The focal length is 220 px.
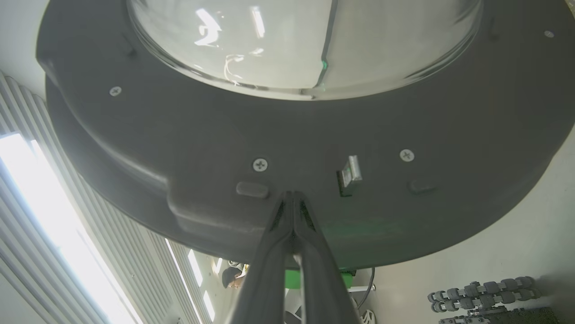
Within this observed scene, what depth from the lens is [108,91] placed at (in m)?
0.149

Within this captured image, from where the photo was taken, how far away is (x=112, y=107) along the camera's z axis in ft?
0.472

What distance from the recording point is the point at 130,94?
0.148 m

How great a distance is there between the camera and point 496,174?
0.125 m

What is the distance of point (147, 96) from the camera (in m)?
0.147

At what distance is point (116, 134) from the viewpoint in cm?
13.6

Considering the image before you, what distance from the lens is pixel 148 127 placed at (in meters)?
0.138

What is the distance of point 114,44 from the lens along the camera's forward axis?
0.161 m
